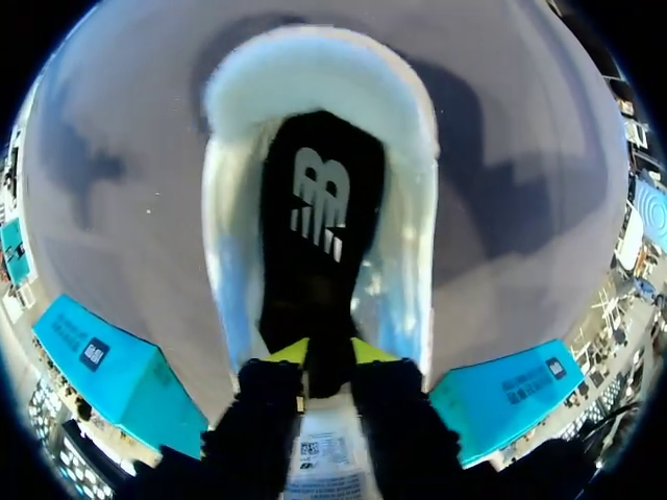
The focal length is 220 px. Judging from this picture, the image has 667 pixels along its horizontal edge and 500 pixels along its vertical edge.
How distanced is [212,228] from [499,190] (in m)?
0.208

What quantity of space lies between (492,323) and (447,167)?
0.204 m

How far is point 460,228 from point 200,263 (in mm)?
220

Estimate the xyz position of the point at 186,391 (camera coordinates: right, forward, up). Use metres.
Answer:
(-0.258, 0.272, -0.241)

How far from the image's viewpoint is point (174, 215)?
146mm

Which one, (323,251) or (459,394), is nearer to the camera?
(323,251)

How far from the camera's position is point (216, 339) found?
8.08 inches

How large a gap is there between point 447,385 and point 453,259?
20.0 cm

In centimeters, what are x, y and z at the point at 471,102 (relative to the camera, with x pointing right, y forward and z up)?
(10.8, 11.3, 11.8)

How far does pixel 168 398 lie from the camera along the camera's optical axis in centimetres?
21.5

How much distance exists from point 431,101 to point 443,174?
0.056m

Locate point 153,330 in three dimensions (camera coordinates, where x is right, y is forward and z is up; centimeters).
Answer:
(-23.2, 20.5, -9.8)

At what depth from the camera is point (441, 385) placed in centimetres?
25.2

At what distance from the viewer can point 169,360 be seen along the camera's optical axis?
23.2 cm

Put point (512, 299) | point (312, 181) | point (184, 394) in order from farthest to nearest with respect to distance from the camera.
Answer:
point (184, 394) → point (512, 299) → point (312, 181)

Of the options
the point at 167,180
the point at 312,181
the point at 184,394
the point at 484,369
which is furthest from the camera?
the point at 184,394

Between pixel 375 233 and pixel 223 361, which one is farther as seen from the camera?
pixel 223 361

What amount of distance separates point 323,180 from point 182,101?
13.6 centimetres

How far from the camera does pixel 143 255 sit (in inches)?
6.31

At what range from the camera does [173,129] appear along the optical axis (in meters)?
0.116

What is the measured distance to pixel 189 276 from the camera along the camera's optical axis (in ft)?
0.561

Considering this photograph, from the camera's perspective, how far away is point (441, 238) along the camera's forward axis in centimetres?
16.2

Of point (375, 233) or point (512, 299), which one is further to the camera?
point (512, 299)
